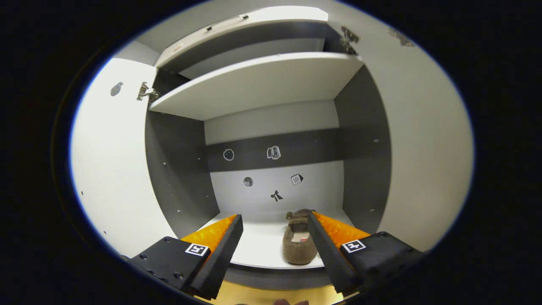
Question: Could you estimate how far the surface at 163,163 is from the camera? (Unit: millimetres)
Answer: 273 mm.

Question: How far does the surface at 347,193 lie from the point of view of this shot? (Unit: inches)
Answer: 14.5 in.

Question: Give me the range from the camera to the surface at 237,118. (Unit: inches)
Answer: 18.4 in.

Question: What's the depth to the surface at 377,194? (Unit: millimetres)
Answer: 185 mm.

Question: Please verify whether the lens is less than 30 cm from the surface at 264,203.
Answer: Nope.

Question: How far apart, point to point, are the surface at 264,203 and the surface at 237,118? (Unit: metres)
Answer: 0.365 m.

